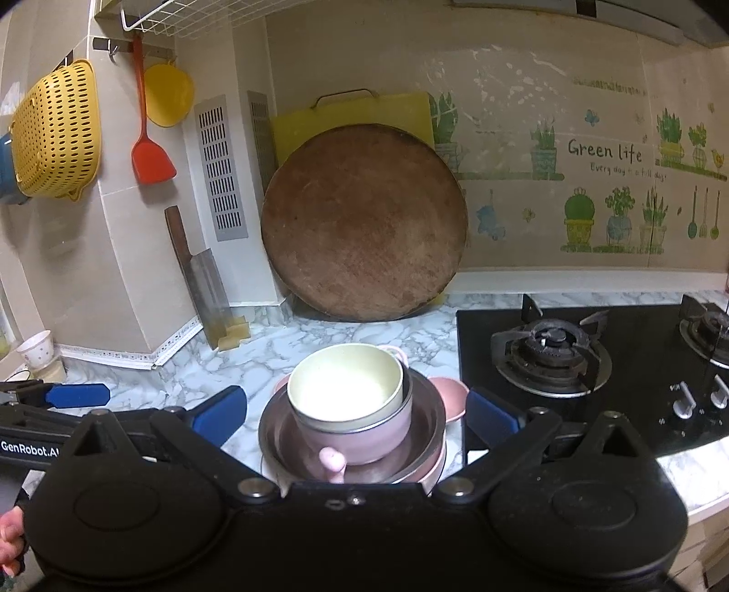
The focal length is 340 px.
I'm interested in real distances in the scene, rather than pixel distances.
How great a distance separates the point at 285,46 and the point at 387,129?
371 mm

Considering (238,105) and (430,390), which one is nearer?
(430,390)

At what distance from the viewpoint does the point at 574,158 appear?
0.560m

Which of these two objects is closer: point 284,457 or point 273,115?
point 284,457

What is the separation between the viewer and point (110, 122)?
0.381 metres

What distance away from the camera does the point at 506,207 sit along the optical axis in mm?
647

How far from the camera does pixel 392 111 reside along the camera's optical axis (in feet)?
1.874

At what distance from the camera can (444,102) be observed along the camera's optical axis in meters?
0.581

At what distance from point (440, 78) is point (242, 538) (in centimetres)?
74.7

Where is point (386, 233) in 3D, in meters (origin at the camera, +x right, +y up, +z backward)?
(0.049, 0.136, -0.591)

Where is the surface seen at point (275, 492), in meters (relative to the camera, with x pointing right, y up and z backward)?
(-0.015, -0.034, -0.055)

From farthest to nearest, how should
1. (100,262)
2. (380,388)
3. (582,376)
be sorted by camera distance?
(100,262), (582,376), (380,388)

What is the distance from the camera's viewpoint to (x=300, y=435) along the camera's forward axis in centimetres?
33.7

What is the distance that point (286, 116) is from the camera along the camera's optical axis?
0.616m

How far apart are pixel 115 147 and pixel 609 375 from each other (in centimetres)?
85.8

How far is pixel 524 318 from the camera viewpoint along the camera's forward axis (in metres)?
0.562

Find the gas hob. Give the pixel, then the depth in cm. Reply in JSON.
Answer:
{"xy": [570, 364], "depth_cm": 41.9}

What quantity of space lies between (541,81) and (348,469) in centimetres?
76.3
